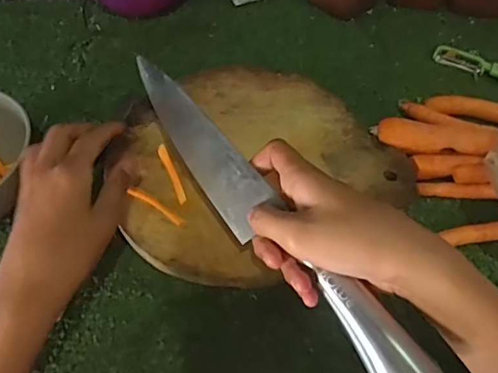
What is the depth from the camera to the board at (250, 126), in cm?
47.2
